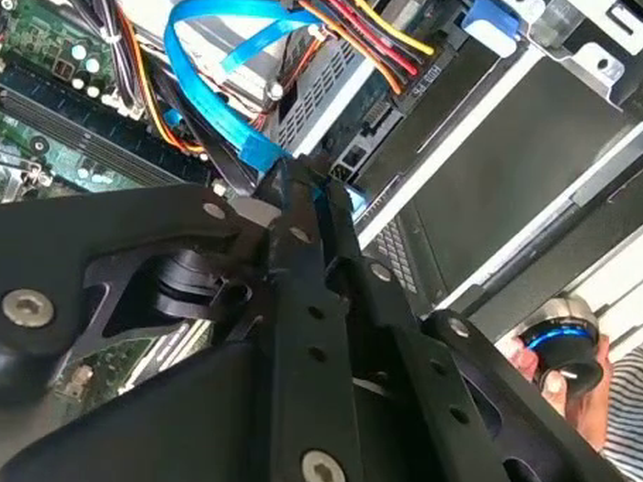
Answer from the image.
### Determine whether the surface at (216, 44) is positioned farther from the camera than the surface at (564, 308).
No.

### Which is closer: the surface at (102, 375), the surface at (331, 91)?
surface at (331, 91)

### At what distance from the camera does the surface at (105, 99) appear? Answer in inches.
12

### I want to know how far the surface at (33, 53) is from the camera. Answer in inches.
12

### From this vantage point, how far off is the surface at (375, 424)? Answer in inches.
3

